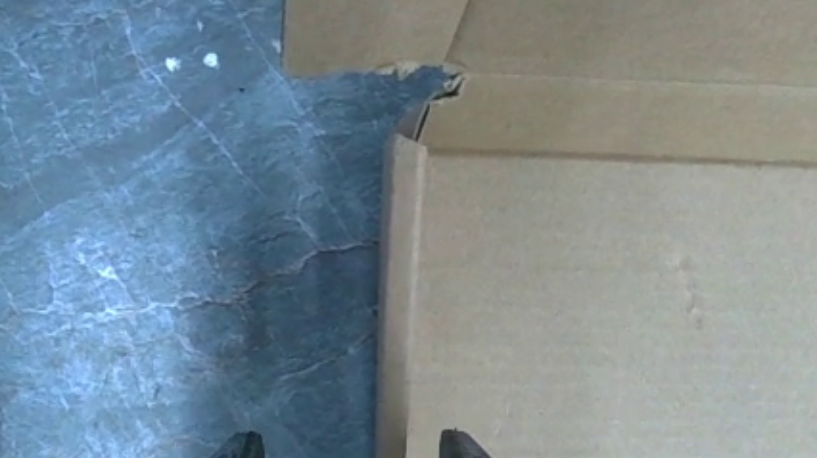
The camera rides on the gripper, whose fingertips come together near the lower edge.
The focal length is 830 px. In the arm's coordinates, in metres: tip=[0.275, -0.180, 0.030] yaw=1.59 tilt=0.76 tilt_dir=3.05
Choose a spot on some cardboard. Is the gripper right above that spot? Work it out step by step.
Cardboard: pixel (773, 251)
Where the gripper would land: (340, 426)
Offset right in the picture ≈ 0.092 m
Offset up in the picture ≈ 0.035 m
Picture right, in the arm's axes = (cos(yaw), sin(yaw)) = (cos(1.59), sin(1.59)) = (-0.019, 1.000)
Picture up, in the arm's axes = (-sin(yaw), cos(yaw)) = (-1.000, -0.019)
Move = offset right × picture right + offset up × picture up = 0.092 × (-0.019, 1.000) + 0.035 × (-1.000, -0.019) = (-0.037, 0.091) m
Target = tip + move = (0.275, -0.180) + (-0.037, 0.091) = (0.238, -0.089) m
Distance to move = √((-0.037)² + 0.091²) = 0.098 m
Lined up (within 0.02 m)? 0.098 ≥ 0.02, so no
